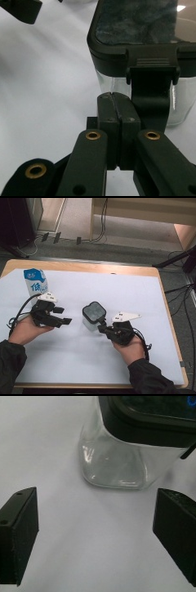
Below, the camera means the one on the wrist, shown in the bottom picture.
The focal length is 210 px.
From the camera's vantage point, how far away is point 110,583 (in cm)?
15.7

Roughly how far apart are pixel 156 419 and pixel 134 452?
0.168 ft

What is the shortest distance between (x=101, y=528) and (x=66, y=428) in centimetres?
11.5

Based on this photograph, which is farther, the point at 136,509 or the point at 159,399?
the point at 136,509

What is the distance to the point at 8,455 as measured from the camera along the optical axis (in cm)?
18.5

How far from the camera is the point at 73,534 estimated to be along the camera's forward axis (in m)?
0.167

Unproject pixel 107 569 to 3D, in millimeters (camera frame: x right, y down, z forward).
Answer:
(7, 59, 161)

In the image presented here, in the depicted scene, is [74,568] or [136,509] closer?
[74,568]

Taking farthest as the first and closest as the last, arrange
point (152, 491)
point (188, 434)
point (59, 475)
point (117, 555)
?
point (152, 491) > point (59, 475) > point (117, 555) > point (188, 434)

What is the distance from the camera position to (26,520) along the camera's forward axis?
0.265 ft

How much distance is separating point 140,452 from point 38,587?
0.134 metres

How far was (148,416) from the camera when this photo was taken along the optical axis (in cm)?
13.2

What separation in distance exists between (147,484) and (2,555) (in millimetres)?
171

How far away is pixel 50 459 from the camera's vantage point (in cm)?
19.6

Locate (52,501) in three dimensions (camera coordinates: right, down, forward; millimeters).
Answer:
(-39, 6, 176)

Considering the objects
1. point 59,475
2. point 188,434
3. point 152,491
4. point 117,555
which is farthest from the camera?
point 152,491

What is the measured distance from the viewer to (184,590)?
0.568 feet

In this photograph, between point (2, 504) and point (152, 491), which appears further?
point (152, 491)

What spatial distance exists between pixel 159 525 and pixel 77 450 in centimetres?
13.5

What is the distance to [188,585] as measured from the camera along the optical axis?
0.176 metres

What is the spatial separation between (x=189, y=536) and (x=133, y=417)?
7.9 cm

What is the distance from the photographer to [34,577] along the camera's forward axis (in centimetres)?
14.2

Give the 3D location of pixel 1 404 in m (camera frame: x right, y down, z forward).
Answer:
(-0.103, -0.096, 0.212)
